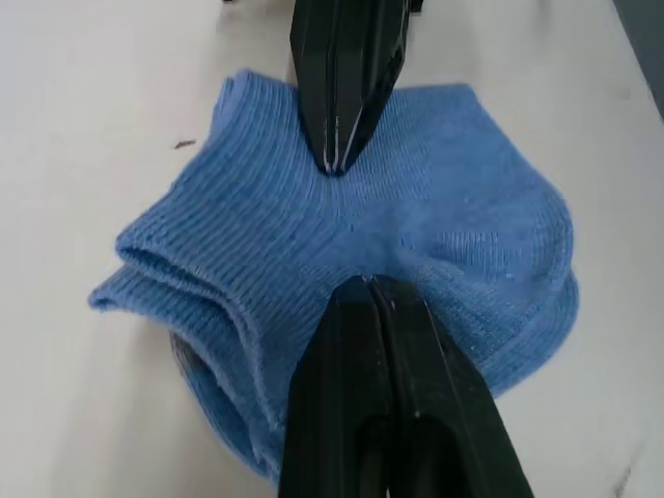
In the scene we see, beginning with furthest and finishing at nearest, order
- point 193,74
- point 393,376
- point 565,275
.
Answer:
point 193,74
point 565,275
point 393,376

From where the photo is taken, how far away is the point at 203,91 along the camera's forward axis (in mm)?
143

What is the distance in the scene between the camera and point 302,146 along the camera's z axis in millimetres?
111

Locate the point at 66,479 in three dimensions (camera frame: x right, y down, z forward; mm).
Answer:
(-60, 53, 92)

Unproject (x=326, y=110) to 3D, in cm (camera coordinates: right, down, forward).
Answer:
(-0.2, -3.7, 10.9)

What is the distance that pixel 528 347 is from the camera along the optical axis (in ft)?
0.288

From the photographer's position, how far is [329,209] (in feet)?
0.342

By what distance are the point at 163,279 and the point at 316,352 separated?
3.4 cm

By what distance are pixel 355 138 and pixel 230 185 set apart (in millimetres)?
37

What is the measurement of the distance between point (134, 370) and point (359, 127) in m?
0.085

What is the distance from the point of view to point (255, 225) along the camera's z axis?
0.093 metres

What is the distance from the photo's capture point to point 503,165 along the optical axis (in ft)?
0.380

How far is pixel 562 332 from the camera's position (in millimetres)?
91

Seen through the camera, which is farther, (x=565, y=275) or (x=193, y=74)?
(x=193, y=74)

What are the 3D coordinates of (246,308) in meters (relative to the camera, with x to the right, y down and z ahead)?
(-0.017, 0.012, 0.081)

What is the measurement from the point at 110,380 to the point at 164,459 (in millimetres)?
24

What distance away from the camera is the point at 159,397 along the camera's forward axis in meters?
0.095

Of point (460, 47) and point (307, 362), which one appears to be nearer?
point (307, 362)

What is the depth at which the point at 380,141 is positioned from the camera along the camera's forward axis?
11.7 cm

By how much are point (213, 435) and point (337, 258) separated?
1.81 inches

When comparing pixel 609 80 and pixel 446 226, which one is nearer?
pixel 446 226

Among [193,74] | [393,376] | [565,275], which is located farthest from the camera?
[193,74]

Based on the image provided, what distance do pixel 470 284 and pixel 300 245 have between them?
0.040 meters
